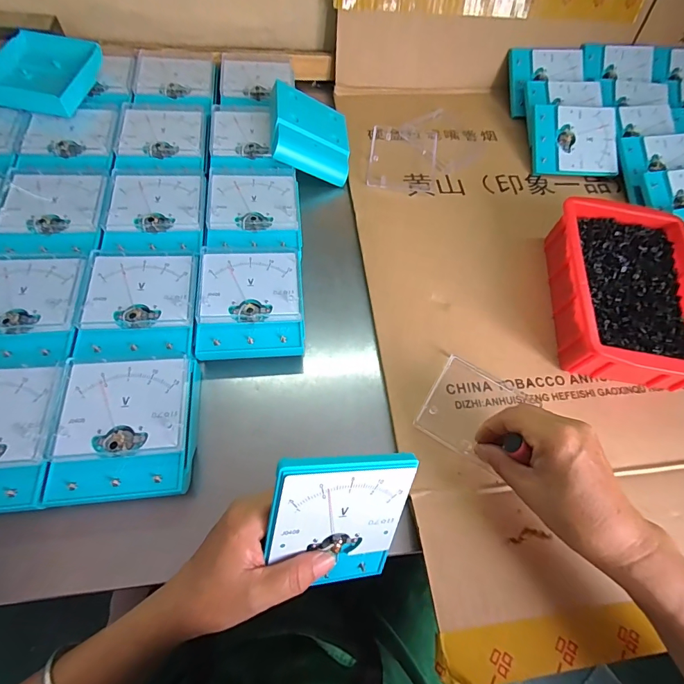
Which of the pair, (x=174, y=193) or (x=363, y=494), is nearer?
(x=363, y=494)

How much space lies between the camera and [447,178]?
509 mm

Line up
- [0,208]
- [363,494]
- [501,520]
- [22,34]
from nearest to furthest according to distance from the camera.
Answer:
1. [363,494]
2. [501,520]
3. [0,208]
4. [22,34]

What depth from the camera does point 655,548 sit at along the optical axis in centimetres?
23.8

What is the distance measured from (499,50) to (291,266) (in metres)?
0.486

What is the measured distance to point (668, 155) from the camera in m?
0.515

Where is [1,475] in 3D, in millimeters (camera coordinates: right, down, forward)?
(-252, 99, 287)

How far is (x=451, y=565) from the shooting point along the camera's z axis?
1.003ft

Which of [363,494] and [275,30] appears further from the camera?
[275,30]

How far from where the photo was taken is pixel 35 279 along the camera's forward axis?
1.186 ft

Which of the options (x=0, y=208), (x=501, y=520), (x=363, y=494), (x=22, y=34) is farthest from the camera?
(x=22, y=34)

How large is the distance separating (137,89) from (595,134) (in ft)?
1.998

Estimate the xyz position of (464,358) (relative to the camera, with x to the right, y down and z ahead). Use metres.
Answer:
(0.124, 0.017, 0.393)

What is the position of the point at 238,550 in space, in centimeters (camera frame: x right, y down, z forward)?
(-6.7, 13.5, 25.1)

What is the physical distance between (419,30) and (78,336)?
23.02 inches

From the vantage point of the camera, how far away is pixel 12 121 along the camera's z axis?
44.5 cm

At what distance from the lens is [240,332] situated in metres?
0.361

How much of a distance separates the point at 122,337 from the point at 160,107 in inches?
12.77

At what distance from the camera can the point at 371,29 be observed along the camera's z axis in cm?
53.1

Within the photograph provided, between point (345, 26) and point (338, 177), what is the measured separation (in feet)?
0.725

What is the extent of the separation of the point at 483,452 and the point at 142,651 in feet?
0.911

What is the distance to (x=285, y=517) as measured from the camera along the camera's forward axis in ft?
0.809

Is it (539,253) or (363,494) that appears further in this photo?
(539,253)
